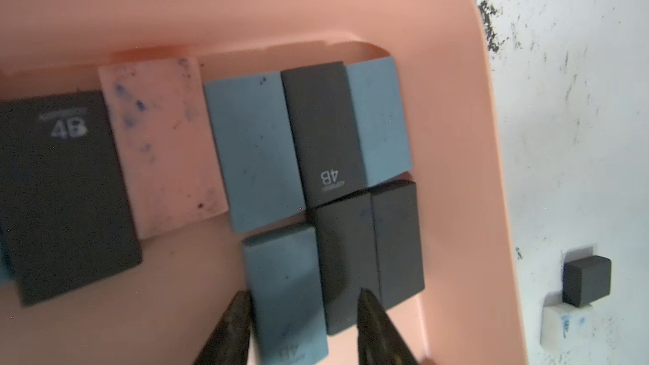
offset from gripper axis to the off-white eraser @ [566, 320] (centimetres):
right: 16.5; down: 8.8
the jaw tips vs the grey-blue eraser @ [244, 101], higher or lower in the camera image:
lower
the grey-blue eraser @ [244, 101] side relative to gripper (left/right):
left
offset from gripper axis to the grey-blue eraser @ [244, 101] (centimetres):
left: 1.9; up: 5.8
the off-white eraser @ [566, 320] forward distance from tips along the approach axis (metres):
0.051
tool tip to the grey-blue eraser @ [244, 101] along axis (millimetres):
22
